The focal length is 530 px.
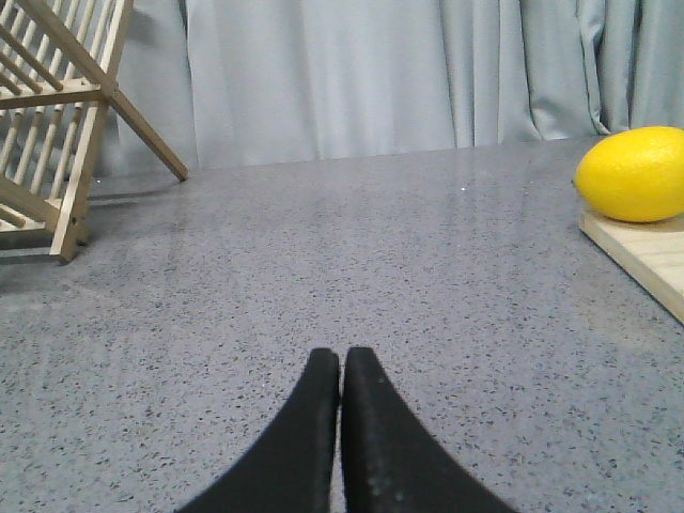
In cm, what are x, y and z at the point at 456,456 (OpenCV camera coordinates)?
(4.7, 9.2, 22.0)

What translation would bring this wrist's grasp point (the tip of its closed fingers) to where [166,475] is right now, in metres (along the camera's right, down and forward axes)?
(-0.075, 0.070, 0.111)

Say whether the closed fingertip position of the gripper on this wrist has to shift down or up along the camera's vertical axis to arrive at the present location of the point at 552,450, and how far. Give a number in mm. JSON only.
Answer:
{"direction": "down", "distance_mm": 55}

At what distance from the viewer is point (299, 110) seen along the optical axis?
0.75 m

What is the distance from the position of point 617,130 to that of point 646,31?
12.7cm

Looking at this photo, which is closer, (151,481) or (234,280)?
(151,481)

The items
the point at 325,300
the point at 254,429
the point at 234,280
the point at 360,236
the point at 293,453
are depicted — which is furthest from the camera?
the point at 360,236

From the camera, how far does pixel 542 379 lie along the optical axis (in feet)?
0.85

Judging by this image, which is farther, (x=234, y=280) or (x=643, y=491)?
(x=234, y=280)

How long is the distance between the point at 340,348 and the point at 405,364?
0.04m

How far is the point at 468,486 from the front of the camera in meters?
0.07

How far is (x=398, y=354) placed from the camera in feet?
0.96

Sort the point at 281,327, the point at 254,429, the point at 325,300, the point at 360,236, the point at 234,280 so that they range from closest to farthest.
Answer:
the point at 254,429, the point at 281,327, the point at 325,300, the point at 234,280, the point at 360,236

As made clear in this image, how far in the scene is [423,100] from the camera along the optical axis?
731 mm

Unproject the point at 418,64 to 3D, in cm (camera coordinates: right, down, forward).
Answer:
(10.2, -23.0, 71.3)

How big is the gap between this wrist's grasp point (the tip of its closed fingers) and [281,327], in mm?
221

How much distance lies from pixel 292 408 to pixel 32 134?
566 mm

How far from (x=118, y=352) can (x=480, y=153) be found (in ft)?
1.75

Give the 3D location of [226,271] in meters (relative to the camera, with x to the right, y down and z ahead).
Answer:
(-0.094, 0.030, 0.425)

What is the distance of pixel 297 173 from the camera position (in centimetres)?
70.6

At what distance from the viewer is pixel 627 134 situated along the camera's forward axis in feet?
1.22

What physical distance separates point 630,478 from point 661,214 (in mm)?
217

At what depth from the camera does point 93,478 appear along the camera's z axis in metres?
0.23

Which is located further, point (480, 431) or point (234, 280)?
point (234, 280)

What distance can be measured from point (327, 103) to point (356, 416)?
706 mm

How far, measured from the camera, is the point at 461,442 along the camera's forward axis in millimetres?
227

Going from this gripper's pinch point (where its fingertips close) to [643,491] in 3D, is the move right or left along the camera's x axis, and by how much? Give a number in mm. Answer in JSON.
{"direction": "right", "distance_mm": 111}
